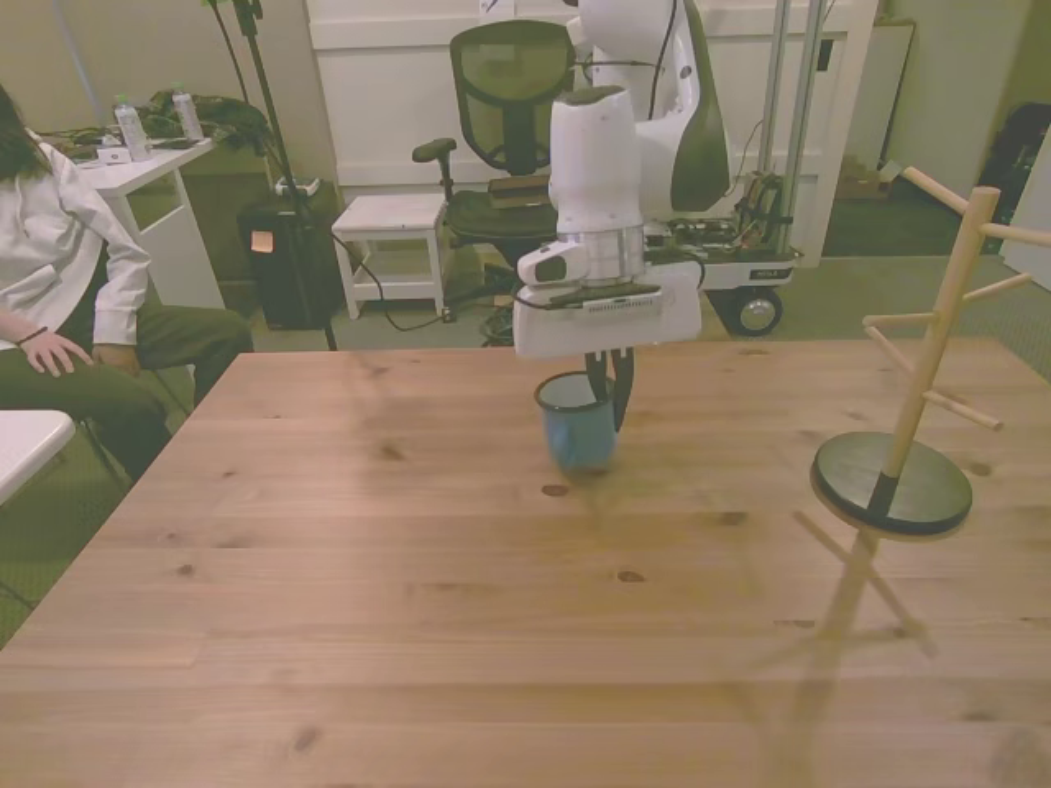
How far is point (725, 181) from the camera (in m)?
0.665
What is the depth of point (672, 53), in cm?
70.9
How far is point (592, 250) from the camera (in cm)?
62.5
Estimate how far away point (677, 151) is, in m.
0.650
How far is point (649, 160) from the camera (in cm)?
66.0
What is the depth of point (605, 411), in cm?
71.4
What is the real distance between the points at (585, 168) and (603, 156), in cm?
1.9
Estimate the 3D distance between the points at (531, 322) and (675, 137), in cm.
23.8
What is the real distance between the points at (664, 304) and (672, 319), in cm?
1.9
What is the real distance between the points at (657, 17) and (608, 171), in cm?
24.3
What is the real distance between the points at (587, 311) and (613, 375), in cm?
7.9
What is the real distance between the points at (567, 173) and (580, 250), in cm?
7.3
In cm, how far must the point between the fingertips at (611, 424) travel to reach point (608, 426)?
1.3
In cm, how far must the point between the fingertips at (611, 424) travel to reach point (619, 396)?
3.9
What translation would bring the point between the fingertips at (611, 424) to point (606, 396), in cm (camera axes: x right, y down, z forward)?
-0.9, -3.2, -2.4
